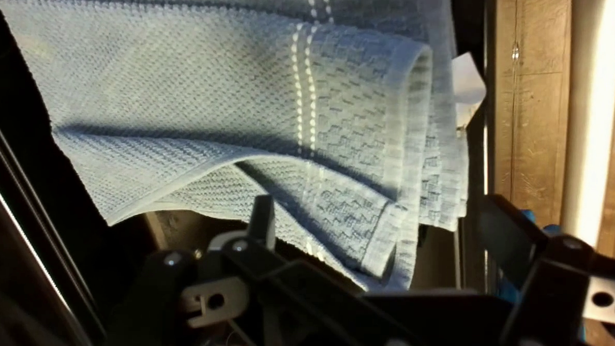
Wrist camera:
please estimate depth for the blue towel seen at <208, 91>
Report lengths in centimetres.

25.4

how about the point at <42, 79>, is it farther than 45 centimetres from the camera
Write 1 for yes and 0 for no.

0

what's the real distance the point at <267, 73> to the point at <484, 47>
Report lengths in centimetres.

11.6

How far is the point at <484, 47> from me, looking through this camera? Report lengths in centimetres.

18.2

